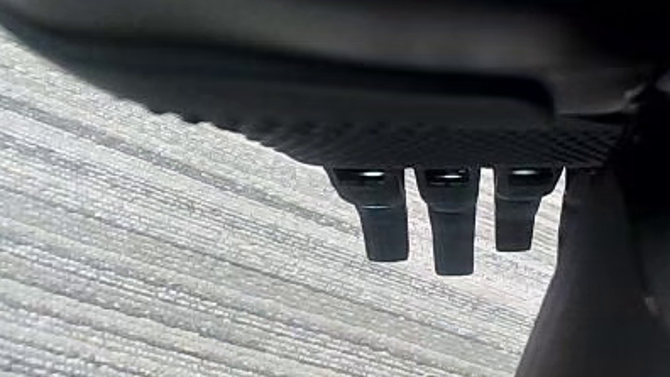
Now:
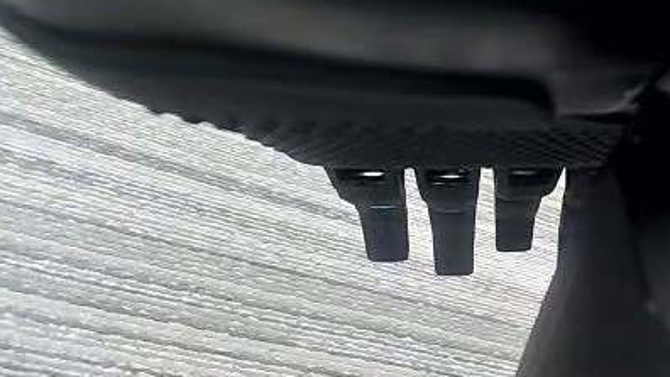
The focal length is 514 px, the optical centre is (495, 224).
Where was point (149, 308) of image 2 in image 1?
[123, 302]
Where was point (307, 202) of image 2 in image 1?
[300, 207]
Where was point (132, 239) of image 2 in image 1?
[118, 231]
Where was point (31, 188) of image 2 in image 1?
[26, 174]
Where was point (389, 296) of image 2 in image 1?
[371, 308]
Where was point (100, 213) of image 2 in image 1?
[90, 204]
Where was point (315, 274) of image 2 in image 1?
[297, 280]
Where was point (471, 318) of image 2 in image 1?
[453, 337]
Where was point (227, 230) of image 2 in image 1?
[215, 230]
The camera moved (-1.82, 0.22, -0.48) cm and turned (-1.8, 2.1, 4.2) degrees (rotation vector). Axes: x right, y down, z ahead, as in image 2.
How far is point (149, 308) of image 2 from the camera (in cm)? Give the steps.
In image 1: (123, 302)
Lens distortion: small
Without the rotation = (123, 302) rotated by (1.8, -2.1, -4.2) degrees = (102, 316)
Disparity in x = 102 − 149 = -47 px
Pixels from centre = 102 − 495 = -393 px
Depth = (focal length × move right − pixels from centre × move ahead) / disparity = (514 × (-1.82) − (-393) × (-0.48)) / (-47) = (-935.48 − 188.64) / (-47) = -1124.12 / (-47) = 23.9 cm
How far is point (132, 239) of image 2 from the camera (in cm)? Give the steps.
In image 1: (118, 231)
Lens distortion: small
Without the rotation = (118, 231) rotated by (1.8, -2.1, -4.2) degrees = (90, 244)
Disparity in x = 90 − 132 = -42 px
Pixels from centre = 90 − 495 = -405 px
Depth = (focal length × move right − pixels from centre × move ahead) / disparity = (514 × (-1.82) − (-405) × (-0.48)) / (-42) = (-935.48 − 194.4) / (-42) = -1129.88 / (-42) = 26.9 cm
